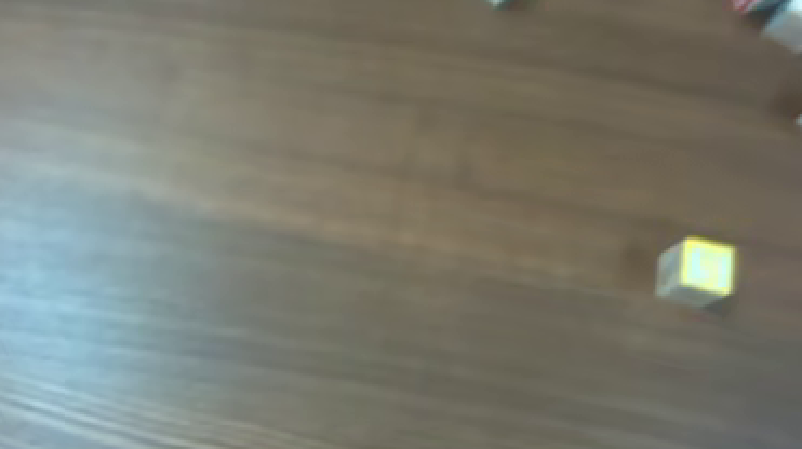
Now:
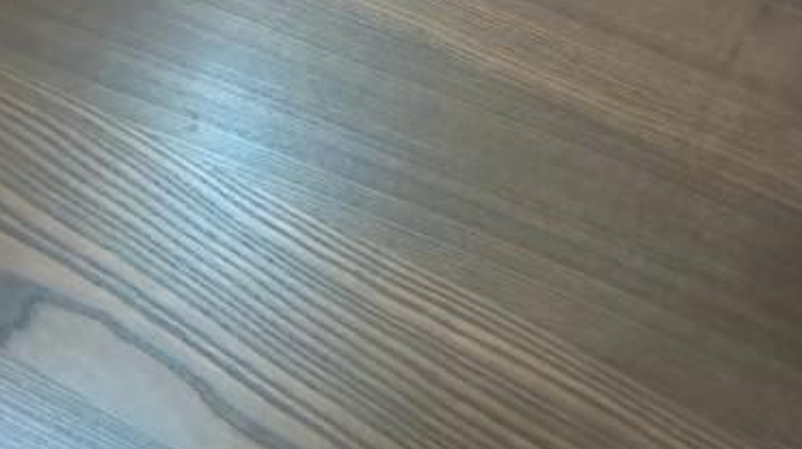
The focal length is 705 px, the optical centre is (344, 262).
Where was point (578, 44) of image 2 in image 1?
[280, 175]
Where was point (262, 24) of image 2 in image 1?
out of view
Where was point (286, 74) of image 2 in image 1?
[16, 257]
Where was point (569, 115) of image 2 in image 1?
[286, 239]
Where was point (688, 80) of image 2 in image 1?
[379, 188]
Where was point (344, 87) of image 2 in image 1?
[76, 258]
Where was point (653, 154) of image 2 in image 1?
[365, 257]
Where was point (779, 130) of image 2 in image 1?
[460, 213]
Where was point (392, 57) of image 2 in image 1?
[116, 220]
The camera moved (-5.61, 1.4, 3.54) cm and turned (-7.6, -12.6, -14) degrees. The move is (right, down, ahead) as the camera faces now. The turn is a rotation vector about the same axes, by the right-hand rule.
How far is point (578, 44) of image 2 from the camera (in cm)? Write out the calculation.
In image 1: (280, 175)
Lens distortion: small
With the camera's turn undone = (280, 175) rotated by (7.6, 12.6, 14) degrees = (470, 83)
Parallax in x = 470 - 578 = -108 px
Pixels from centre = 470 - 344 = 126 px
Depth = (focal length * move right - pixels from centre * move ahead) / parallax = (705 * (-5.61) - 126 * 3.54) / (-108) = (-3955.05 - 446.04) / (-108) = -4401.09 / (-108) = 40.8 cm
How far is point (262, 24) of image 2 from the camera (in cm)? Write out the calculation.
In image 1: out of view, so can't triangulate
Depth by eye ≈ 42.7 cm
